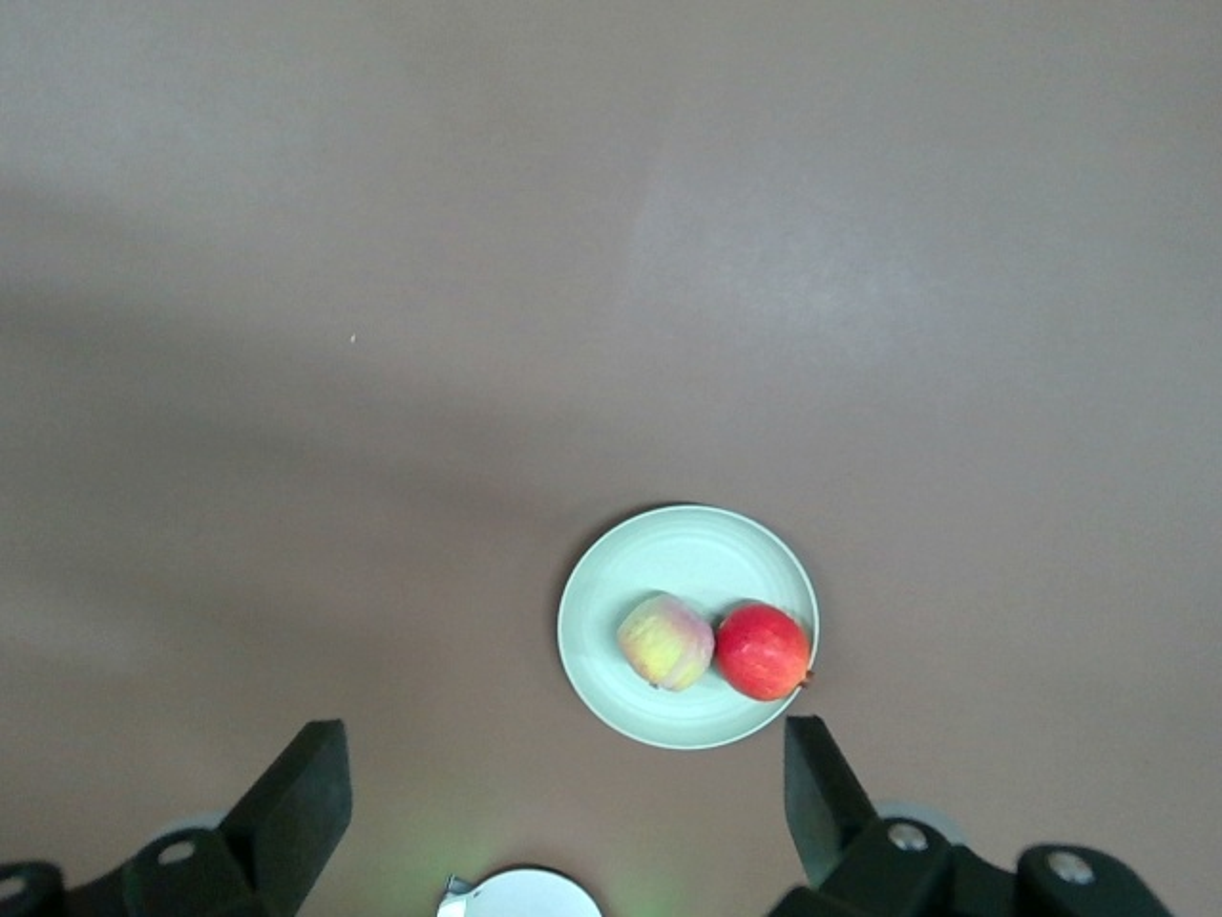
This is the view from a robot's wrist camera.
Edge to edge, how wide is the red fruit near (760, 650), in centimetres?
7.8
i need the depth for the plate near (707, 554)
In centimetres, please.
64.4
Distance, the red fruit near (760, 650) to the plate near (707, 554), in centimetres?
9.5
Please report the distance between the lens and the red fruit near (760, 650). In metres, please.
0.590
